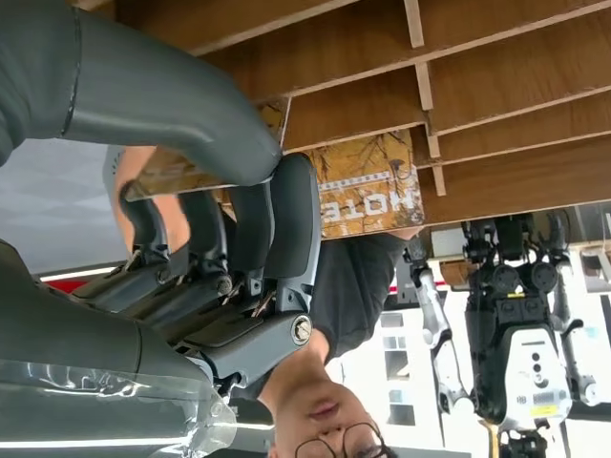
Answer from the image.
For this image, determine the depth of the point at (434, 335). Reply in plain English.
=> That's 4.8 ft.
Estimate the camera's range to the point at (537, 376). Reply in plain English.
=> 4.6 ft, roughly.
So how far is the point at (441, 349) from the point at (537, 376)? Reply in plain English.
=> About 1.0 ft, straight-line.
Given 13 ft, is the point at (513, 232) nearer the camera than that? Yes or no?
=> yes
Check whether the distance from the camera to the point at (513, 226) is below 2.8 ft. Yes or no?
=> no
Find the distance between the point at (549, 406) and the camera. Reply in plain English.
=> It's roughly 4.5 ft from the lens.
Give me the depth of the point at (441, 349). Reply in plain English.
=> Maybe 4.7 ft.
